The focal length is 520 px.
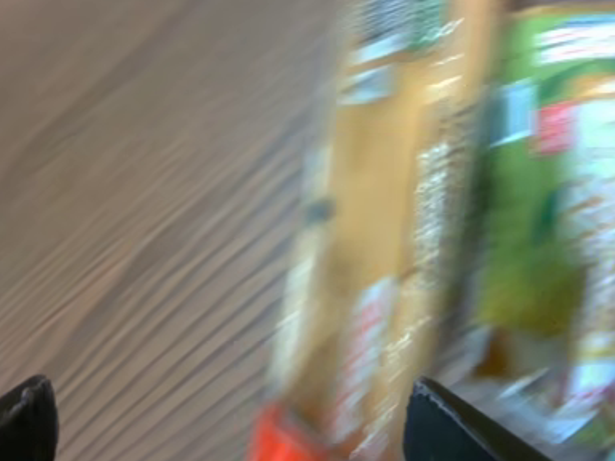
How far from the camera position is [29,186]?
0.952 feet

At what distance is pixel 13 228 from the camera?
29.4cm

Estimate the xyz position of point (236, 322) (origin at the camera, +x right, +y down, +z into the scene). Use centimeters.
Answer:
(-3.5, 4.5, 25.1)

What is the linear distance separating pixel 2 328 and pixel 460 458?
30.4 cm

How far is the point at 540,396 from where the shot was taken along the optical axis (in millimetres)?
187

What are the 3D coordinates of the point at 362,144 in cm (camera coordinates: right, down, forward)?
(1.8, -2.9, 18.1)

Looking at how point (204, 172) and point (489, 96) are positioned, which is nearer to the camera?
point (489, 96)

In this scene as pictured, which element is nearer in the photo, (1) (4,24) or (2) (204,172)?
(2) (204,172)

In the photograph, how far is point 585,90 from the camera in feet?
0.54

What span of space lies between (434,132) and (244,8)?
0.436 feet

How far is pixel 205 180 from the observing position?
25.5 cm

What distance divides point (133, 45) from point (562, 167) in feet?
0.70

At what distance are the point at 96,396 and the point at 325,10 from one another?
232 millimetres

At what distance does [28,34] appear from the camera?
29.0 cm

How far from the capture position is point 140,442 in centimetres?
26.7

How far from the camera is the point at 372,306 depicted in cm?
17.0

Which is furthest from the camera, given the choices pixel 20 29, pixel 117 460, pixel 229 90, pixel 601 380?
pixel 20 29

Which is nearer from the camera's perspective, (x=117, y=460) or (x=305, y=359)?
(x=305, y=359)

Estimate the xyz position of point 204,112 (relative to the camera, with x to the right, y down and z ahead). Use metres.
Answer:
(-0.052, -0.059, 0.255)

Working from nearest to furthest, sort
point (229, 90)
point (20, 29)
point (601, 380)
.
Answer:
point (601, 380) < point (229, 90) < point (20, 29)

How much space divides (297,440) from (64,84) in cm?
23.1

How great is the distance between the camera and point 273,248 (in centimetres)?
24.5
